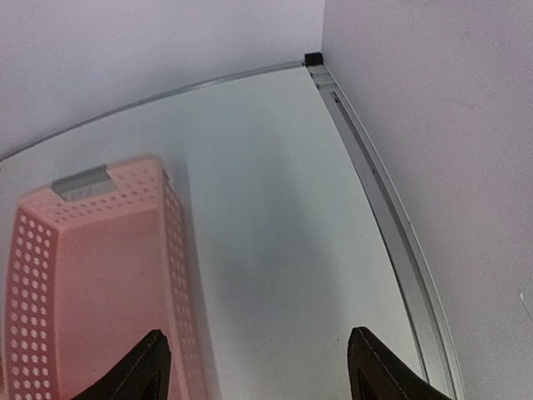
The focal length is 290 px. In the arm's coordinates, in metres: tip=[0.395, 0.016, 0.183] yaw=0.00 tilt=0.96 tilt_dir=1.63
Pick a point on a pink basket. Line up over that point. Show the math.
Pink basket: pixel (98, 274)
Where the gripper would land: (276, 343)
Gap right in the image ~ -0.208 m
Gap up in the image ~ 0.069 m
Image right, in the arm's axes = (cos(yaw), sin(yaw)) = (cos(0.00), sin(0.00)) = (1.000, 0.000)
Image up, in the arm's axes = (-sin(yaw), cos(yaw)) = (0.000, 1.000)
Move = gap right * image right + gap up * image up = -0.208 * (1.000, 0.000) + 0.069 * (0.000, 1.000) = (-0.208, 0.069) m
New position = tip + move = (0.395, 0.016) + (-0.208, 0.069) = (0.187, 0.085) m
Distance to move = sqrt((-0.208)**2 + 0.069**2) = 0.219 m
Already lined up (within 0.02 m)? 0.219 >= 0.02, so no
